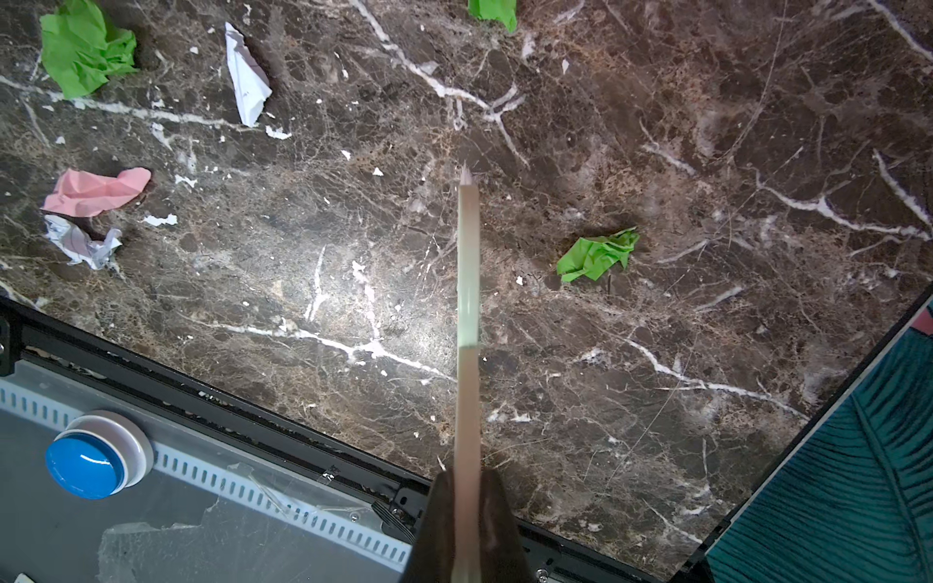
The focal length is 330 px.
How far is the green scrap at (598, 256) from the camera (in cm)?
25.8
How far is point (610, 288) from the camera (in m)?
0.29
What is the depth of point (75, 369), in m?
0.34
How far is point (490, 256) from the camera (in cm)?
28.9
